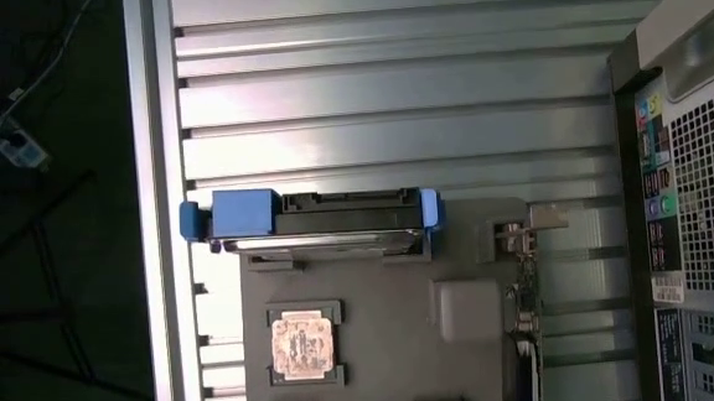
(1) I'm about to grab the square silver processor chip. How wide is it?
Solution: Approximately 43 millimetres
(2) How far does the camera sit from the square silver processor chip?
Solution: Approximately 349 millimetres
